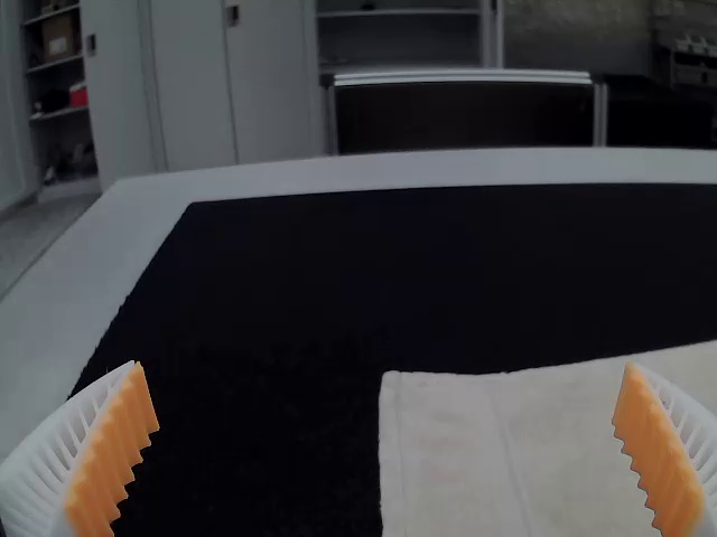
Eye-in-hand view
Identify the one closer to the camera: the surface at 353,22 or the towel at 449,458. The towel at 449,458 is closer to the camera.
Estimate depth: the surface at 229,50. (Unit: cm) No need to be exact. It's about 334 centimeters away.
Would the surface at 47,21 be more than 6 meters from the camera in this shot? no
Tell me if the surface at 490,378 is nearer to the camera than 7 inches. no
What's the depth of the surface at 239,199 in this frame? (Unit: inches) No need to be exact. I'd say 34 inches.
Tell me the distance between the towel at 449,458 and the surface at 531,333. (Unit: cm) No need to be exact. 17 centimeters or so.
